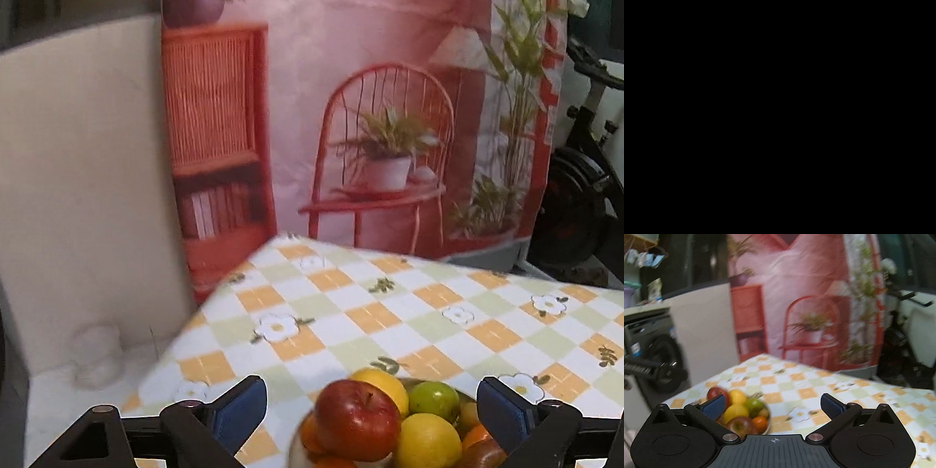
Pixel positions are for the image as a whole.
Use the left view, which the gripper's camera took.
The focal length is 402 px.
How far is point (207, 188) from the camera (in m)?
0.77
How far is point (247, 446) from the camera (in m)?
0.33
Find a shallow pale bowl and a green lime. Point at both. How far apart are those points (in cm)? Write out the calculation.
Shallow pale bowl: pixel (294, 453), depth ≈ 31.1 cm
Green lime: pixel (433, 402), depth ≈ 33.9 cm
Gap across the image ≈ 12.4 cm
Depth gap = 33.9 − 31.1 = 2.8 cm
Total distance = √(gap across the image² + depth gap²) = √(12.4² + 2.8²) = 12.7 cm
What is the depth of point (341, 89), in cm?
82.7
